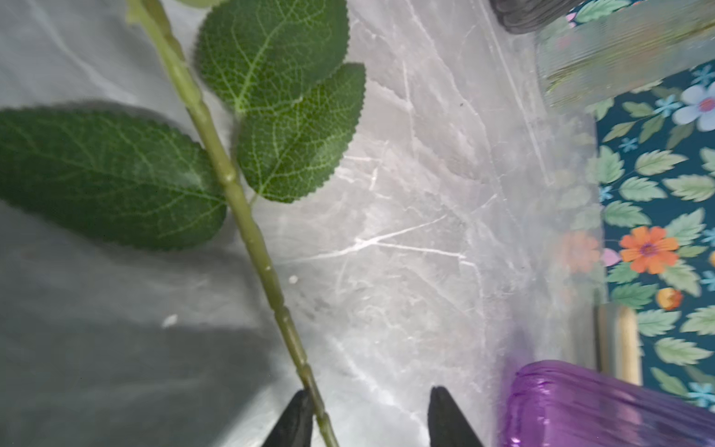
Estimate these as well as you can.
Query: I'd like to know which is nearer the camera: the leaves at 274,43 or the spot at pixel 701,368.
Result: The leaves at 274,43 is in front.
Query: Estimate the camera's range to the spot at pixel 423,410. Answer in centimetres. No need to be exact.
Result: Depth: 16 centimeters.
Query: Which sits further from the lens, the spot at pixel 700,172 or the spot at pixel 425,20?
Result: It's the spot at pixel 700,172.
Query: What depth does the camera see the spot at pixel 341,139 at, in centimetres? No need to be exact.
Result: The camera is 11 centimeters from the spot at pixel 341,139.
